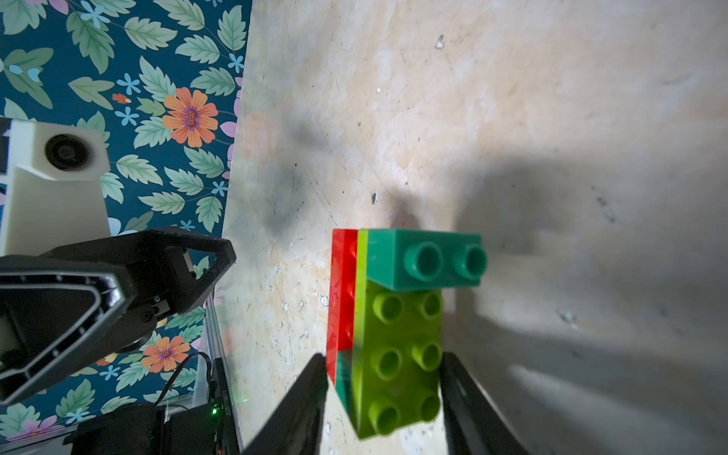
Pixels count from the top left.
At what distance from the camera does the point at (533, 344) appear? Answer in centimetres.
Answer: 8.4 centimetres, roughly.
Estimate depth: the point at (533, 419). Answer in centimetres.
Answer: It's roughly 8.2 centimetres from the lens.
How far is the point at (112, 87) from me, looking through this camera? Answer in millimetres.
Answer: Close to 451 millimetres.
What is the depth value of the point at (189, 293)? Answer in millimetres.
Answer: Close to 182 millimetres.
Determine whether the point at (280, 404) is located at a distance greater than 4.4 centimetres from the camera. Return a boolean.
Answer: True
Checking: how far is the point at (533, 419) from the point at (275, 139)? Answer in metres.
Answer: They're about 0.321 metres apart.
